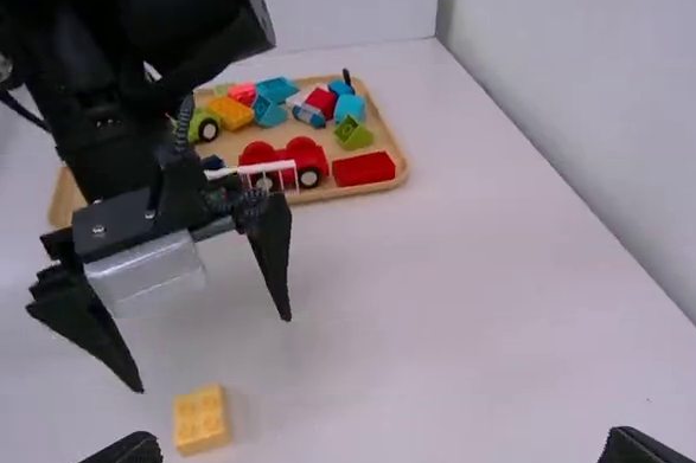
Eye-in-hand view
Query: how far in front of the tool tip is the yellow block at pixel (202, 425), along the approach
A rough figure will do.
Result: 17 cm
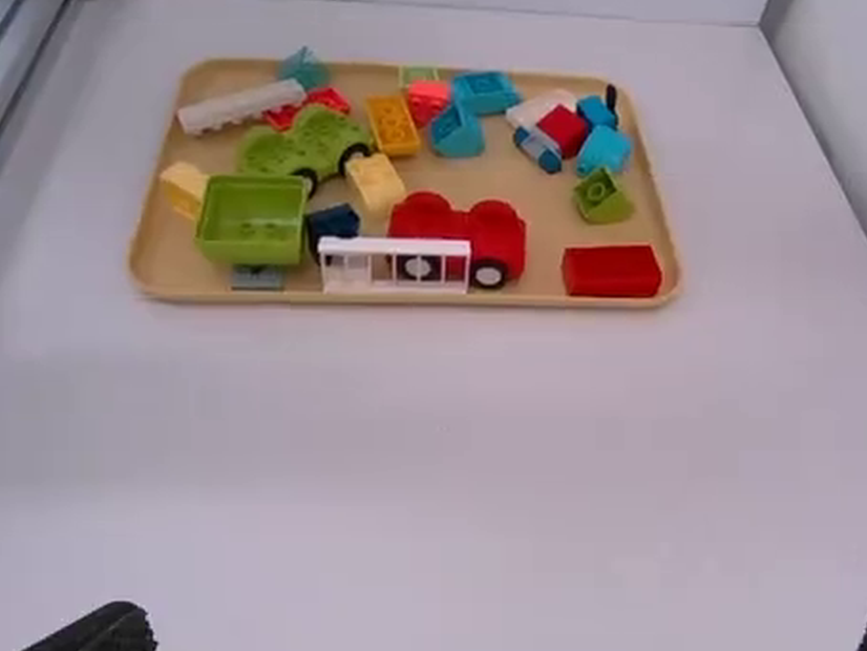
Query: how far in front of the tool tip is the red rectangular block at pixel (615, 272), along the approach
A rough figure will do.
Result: 43 cm
